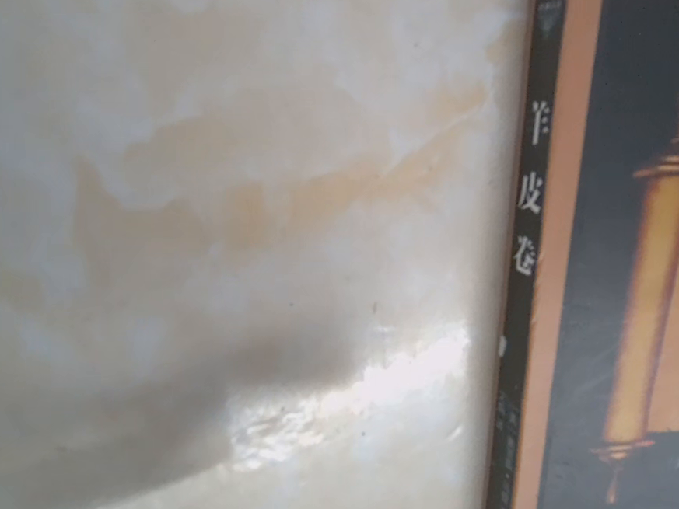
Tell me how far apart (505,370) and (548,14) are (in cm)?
7.5

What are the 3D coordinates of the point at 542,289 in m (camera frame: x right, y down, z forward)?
(0.045, 0.007, 0.113)

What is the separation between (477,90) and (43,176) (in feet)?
0.272

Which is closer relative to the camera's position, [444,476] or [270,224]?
[270,224]

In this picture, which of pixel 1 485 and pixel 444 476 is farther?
pixel 444 476

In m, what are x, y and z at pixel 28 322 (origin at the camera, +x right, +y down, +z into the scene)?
(-0.053, 0.011, 0.092)

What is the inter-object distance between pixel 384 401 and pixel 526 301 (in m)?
0.039

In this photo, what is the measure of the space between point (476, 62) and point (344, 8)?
0.030 metres

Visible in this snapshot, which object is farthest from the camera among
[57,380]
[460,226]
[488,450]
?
[488,450]

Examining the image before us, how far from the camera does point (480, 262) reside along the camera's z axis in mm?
121

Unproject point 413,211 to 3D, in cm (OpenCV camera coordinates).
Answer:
(1.6, -0.9, 11.1)

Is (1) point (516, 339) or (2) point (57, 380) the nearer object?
(2) point (57, 380)

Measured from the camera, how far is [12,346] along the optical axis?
0.301 feet

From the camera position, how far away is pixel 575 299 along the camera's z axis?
114 mm

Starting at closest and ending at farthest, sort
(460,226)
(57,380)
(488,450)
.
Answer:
(57,380), (460,226), (488,450)

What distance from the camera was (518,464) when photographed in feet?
0.414

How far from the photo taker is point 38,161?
0.086 metres

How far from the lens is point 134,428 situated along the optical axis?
4.06 inches

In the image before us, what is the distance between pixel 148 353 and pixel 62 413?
0.017 m

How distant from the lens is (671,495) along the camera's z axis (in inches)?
5.19

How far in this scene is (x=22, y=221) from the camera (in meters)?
0.087

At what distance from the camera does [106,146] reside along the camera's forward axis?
88 millimetres

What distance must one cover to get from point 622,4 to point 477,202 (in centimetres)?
4.6
